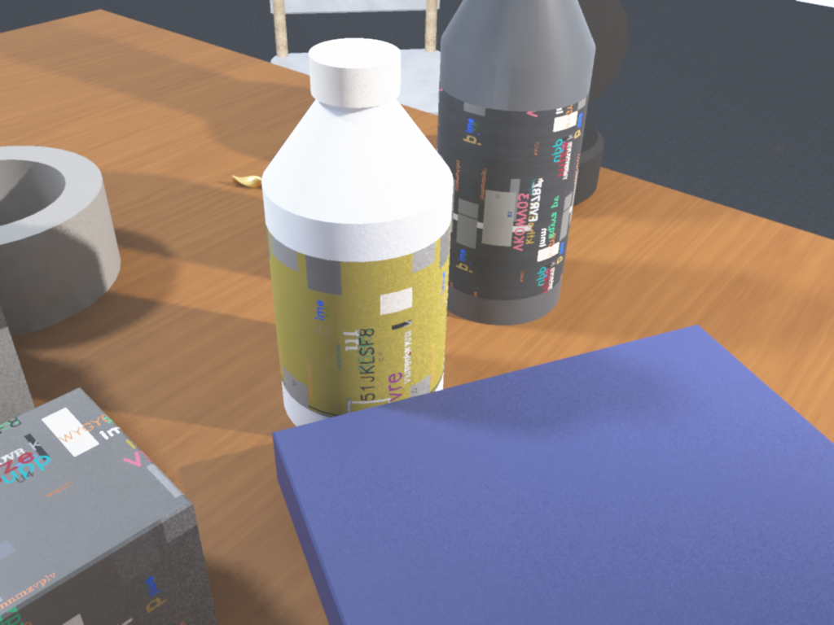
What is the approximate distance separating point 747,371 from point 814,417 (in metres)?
0.044

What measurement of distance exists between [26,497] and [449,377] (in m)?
0.189

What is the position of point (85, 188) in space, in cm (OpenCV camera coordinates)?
(-16.2, -6.1, 40.0)

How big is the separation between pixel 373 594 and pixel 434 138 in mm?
393

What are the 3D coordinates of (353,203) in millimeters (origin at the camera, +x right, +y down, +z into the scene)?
(-21, -35, 267)

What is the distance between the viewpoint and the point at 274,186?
0.279 m

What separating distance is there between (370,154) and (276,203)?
37mm

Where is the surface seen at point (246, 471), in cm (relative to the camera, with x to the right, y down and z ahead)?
(-6.6, 6.1, 31.5)

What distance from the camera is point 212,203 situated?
49.1 centimetres

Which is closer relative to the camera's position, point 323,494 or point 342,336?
point 323,494

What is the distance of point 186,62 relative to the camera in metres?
0.695

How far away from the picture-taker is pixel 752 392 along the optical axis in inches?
12.56

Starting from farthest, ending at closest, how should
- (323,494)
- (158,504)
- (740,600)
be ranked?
(323,494) → (740,600) → (158,504)

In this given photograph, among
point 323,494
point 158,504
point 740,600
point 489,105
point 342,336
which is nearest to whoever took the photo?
point 158,504

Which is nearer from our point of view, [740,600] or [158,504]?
[158,504]

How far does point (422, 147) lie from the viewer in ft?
0.923

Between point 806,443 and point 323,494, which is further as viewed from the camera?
point 806,443

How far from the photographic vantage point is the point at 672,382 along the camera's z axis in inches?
12.73

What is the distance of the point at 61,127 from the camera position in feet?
1.898

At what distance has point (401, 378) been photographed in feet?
1.019

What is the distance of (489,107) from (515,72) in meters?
0.018

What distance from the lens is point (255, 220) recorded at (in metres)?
0.475

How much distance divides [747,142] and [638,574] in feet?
9.416
